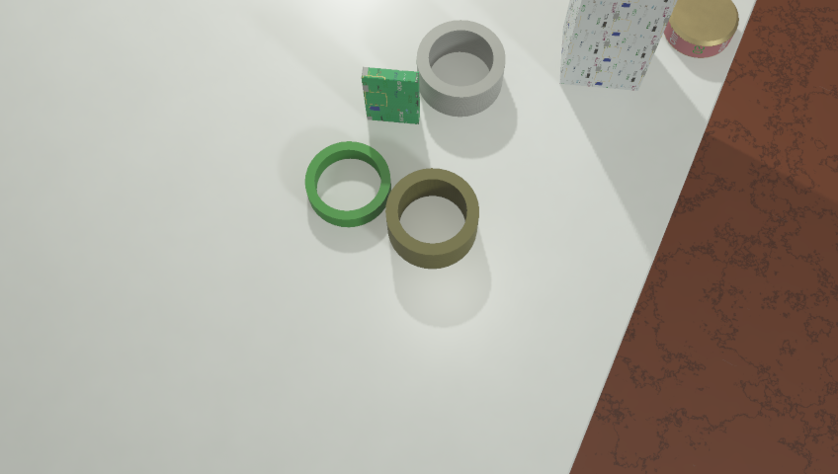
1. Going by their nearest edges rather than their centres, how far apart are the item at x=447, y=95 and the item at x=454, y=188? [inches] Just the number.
4
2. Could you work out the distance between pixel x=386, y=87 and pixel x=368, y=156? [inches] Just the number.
3
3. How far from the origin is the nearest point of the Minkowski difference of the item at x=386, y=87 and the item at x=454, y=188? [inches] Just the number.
3
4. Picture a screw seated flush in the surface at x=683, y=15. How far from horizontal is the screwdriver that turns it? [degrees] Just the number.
90
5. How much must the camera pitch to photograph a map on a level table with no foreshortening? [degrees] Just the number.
20
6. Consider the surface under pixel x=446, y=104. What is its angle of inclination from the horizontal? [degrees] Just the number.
90
